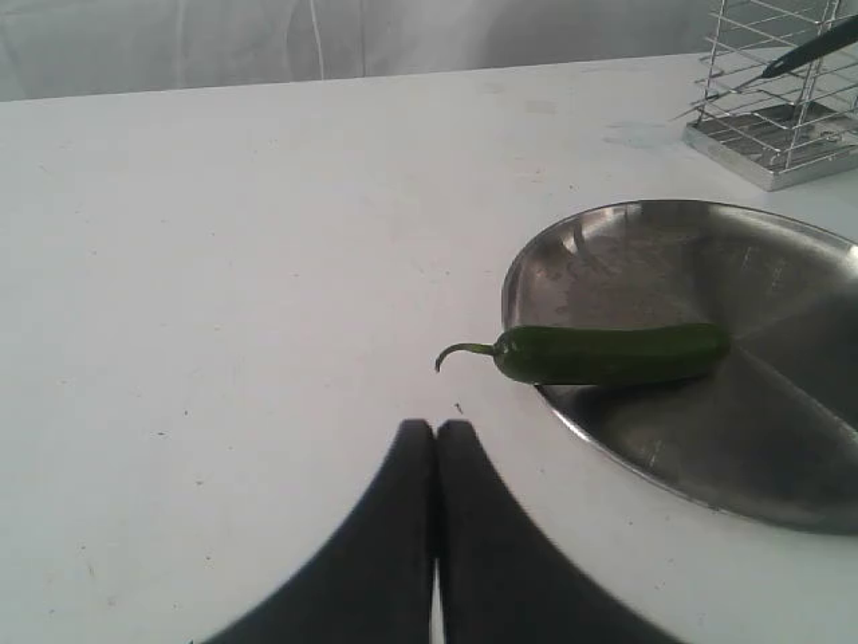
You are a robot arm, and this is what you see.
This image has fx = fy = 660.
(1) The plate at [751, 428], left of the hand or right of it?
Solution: Right.
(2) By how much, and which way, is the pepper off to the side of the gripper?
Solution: 8.8cm to the right.
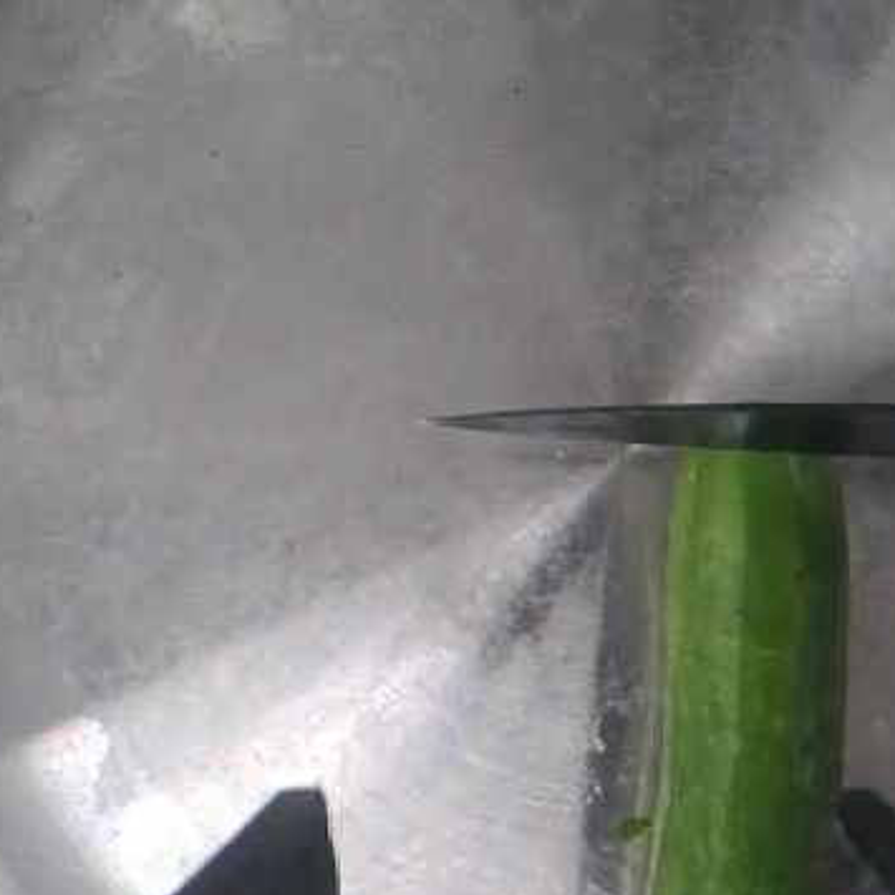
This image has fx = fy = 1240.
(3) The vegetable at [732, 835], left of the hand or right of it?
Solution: Right.
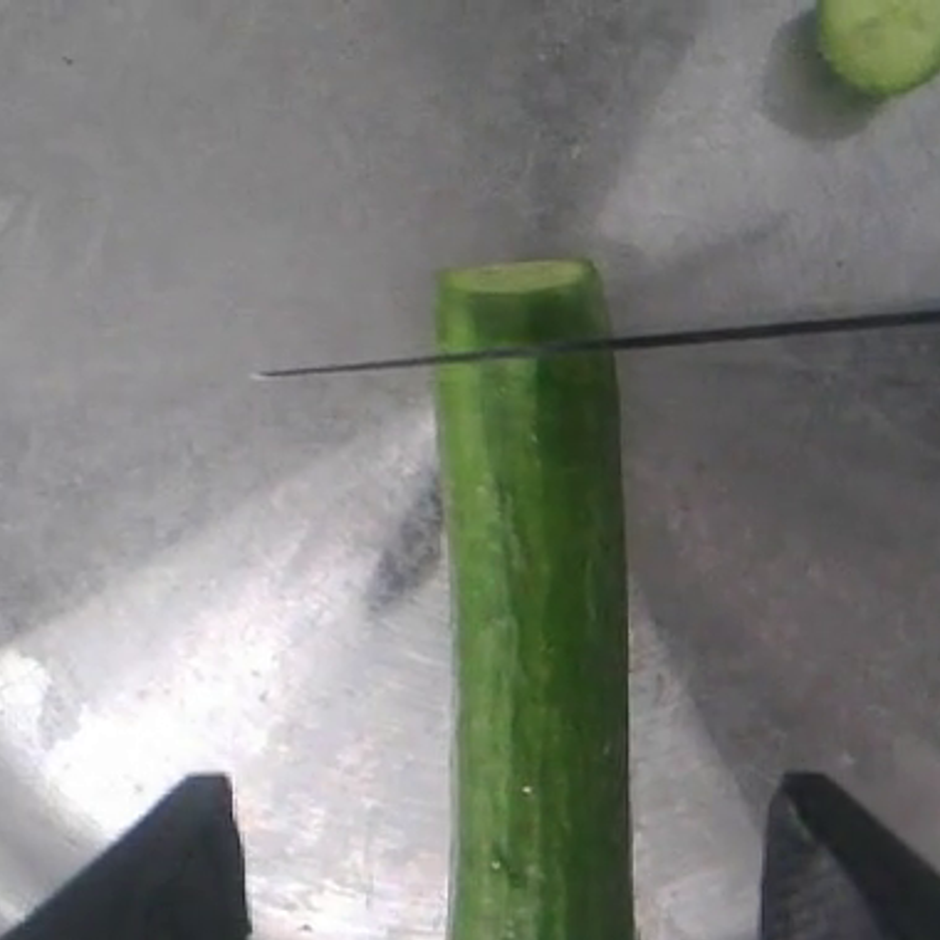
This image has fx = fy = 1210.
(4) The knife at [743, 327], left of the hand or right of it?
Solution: Right.
